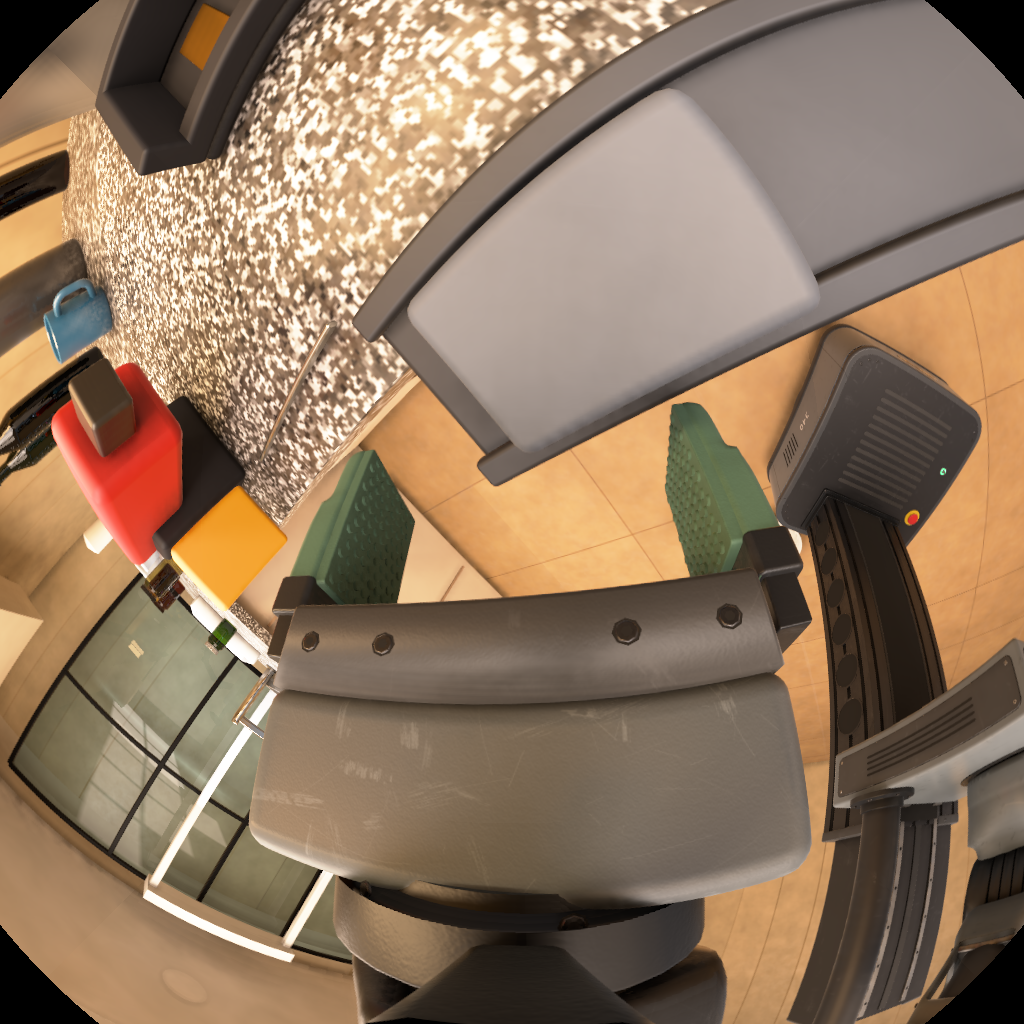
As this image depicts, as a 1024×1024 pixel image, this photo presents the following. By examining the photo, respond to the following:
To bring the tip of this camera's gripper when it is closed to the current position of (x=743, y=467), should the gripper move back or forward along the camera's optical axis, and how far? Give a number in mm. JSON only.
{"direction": "back", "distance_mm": 45}

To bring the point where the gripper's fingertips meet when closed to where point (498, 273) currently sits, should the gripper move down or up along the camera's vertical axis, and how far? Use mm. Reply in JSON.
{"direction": "up", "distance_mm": 33}

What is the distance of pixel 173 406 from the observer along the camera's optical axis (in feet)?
0.94

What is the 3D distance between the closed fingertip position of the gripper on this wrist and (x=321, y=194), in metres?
0.17

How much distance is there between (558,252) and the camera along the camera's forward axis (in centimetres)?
6.2

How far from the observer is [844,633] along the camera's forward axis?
1.697 feet

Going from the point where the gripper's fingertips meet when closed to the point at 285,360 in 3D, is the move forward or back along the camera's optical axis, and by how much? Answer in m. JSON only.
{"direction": "forward", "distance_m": 0.088}

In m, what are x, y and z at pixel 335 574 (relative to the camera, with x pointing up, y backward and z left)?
(-0.016, -0.095, 0.046)

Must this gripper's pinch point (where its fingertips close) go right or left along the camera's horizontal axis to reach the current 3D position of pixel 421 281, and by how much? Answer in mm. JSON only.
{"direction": "left", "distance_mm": 38}

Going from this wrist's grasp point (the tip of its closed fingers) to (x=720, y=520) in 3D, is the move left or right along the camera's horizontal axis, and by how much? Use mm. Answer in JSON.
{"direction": "right", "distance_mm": 42}

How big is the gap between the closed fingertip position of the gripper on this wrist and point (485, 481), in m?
1.38

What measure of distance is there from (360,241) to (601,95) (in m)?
0.13

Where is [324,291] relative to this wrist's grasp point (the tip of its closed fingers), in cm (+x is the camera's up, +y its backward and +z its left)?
(10.5, -4.4, 10.6)

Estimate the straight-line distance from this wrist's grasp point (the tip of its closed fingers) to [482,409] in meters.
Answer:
0.04

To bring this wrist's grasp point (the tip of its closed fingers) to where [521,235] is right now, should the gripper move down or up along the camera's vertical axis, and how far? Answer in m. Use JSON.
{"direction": "up", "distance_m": 0.038}

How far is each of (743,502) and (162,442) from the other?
290 millimetres

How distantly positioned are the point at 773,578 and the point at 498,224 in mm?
88

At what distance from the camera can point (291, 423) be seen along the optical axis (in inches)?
10.17

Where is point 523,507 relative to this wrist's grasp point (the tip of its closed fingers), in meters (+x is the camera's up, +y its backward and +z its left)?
(0.003, -1.383, -0.039)

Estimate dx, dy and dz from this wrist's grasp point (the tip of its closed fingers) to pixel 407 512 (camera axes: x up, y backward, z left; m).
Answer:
(-0.015, -0.013, 0.044)
